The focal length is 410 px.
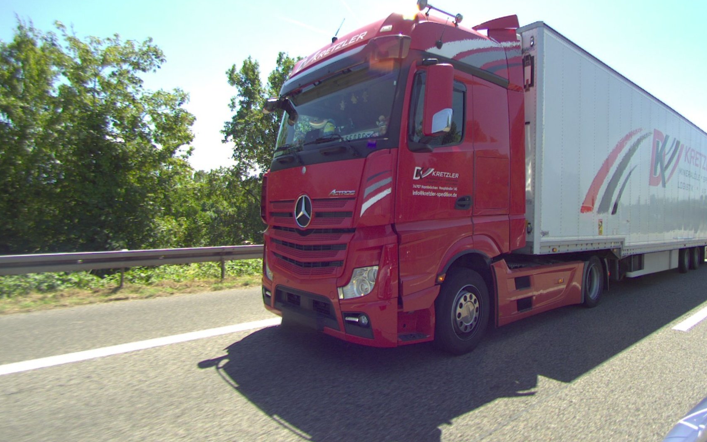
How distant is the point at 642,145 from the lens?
7.92m

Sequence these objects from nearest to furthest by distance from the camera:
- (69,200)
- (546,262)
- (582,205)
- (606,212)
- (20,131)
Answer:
(546,262) → (582,205) → (606,212) → (20,131) → (69,200)

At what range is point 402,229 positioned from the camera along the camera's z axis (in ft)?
13.9

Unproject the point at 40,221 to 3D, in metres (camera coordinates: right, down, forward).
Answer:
(-8.66, 0.01, 11.63)

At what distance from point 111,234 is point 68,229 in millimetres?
1308

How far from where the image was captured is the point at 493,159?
4.84m

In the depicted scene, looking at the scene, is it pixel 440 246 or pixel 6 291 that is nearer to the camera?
pixel 440 246

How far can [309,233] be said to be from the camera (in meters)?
5.48

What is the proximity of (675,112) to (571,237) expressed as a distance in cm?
626

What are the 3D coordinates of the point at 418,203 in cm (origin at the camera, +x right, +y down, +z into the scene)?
(65, -16, 409)

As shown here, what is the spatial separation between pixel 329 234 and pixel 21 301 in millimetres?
5428

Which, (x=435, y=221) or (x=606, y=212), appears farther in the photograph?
(x=606, y=212)

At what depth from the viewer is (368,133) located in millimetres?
4713

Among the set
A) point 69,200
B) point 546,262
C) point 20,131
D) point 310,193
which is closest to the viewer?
point 310,193

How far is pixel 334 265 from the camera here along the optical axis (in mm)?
4986

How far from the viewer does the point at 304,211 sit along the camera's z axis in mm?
5594

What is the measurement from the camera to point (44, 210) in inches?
482

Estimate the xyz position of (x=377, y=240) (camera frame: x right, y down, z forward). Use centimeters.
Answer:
(26, 20, 444)

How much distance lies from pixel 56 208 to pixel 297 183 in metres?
10.4

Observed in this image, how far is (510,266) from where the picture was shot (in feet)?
16.7

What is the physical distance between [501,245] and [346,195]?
76.2 inches

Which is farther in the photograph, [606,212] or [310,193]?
[606,212]

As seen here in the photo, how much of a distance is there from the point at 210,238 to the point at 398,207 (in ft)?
50.4
